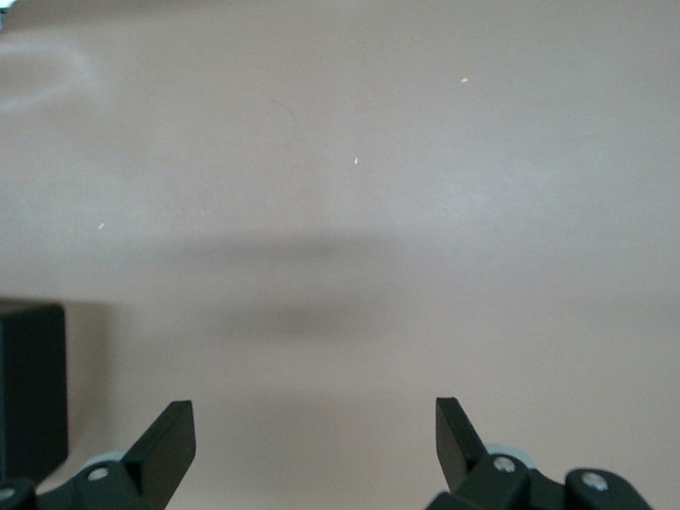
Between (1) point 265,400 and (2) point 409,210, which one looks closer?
(2) point 409,210

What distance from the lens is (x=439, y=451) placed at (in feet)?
0.469

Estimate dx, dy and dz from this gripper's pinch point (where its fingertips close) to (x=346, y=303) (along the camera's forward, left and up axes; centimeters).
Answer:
(33.6, -1.6, 0.3)

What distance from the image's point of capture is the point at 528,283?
47.3 cm

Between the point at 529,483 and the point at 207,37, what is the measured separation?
1.784 feet

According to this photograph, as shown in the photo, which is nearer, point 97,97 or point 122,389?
point 97,97

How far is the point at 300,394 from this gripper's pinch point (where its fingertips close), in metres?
0.374

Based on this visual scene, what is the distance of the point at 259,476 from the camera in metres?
0.535

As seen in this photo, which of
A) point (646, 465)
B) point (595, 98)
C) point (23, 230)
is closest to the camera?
point (595, 98)

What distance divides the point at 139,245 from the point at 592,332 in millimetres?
559

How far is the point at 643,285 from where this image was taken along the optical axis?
0.459m

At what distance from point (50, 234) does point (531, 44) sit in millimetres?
633

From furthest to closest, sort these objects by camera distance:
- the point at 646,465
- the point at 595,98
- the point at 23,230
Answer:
the point at 23,230, the point at 646,465, the point at 595,98

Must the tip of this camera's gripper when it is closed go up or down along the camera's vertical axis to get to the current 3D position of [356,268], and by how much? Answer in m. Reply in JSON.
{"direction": "up", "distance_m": 0.046}

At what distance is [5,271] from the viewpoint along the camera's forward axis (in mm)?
547

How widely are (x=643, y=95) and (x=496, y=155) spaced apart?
6.45 inches

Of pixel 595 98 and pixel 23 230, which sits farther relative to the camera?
pixel 23 230

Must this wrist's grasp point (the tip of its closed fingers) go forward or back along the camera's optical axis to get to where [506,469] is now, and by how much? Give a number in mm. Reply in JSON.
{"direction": "back", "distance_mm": 63}

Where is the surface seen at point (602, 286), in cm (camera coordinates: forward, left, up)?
(46.4, -29.6, -3.4)

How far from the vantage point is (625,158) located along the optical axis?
448mm

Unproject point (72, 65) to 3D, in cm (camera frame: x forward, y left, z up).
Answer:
(51.1, 33.9, 24.0)

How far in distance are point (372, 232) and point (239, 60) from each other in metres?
0.259

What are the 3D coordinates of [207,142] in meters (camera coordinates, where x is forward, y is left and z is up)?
(0.501, 0.165, 0.139)

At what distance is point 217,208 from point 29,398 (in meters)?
0.317

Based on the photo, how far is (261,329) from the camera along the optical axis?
1.690 feet

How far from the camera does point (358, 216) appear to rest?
1.601 ft

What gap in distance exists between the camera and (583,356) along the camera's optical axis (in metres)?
0.474
